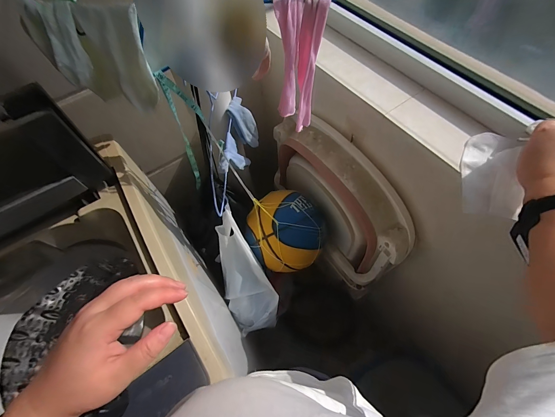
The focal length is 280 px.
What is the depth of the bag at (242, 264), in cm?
73.9
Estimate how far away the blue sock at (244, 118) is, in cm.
68.8
